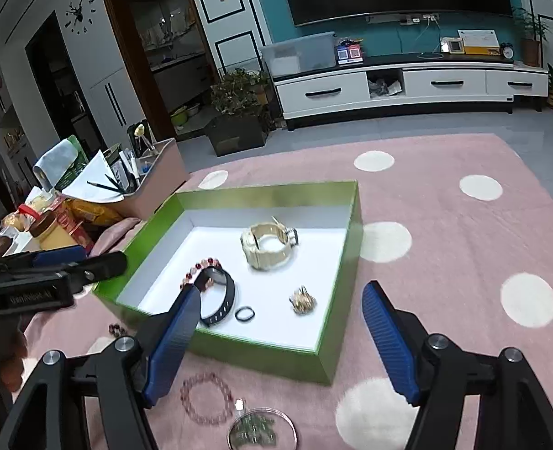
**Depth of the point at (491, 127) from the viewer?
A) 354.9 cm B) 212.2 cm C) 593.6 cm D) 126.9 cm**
D) 126.9 cm

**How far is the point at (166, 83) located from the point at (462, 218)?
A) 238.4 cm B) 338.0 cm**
B) 338.0 cm

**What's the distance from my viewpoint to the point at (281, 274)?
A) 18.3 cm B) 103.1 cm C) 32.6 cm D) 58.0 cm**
C) 32.6 cm

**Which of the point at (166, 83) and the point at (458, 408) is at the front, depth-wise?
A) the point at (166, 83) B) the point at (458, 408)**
B) the point at (458, 408)

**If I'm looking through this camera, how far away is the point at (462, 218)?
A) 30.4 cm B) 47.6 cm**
A) 30.4 cm

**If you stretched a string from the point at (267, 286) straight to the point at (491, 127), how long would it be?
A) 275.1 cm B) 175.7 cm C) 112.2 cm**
B) 175.7 cm

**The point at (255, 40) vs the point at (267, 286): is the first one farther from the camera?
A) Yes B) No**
A) Yes

